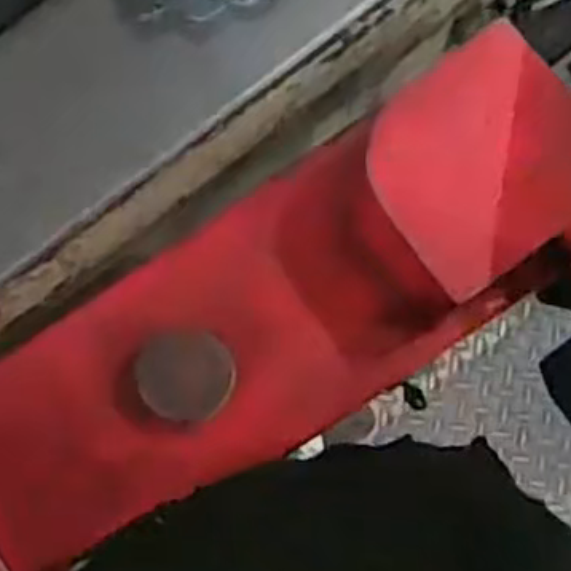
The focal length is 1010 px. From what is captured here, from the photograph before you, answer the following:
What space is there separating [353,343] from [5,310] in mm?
226

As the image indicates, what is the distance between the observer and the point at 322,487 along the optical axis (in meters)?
0.40

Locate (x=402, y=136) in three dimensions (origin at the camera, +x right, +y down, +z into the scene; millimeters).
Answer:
(66, -84, 596)

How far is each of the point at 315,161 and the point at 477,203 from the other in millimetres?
112

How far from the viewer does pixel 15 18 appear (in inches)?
23.26

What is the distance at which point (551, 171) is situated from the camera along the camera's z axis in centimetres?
57.6

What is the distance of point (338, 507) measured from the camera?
37.9 centimetres

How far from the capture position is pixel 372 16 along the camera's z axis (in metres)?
0.62

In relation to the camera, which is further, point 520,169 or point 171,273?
point 171,273

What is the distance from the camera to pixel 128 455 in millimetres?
645

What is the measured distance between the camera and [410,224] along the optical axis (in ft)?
1.95

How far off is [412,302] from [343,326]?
0.154 ft

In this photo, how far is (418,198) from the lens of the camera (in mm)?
594

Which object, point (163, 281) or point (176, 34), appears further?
point (163, 281)

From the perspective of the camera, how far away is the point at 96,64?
59.8 centimetres

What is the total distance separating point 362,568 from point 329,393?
34.9 centimetres

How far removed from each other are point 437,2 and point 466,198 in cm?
16.6

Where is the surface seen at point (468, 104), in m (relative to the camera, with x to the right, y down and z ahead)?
(0.101, -0.100, 0.590)

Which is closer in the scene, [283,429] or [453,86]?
[453,86]

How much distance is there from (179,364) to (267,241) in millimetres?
106

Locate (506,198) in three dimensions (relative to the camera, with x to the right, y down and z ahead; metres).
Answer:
(0.121, -0.047, 0.581)
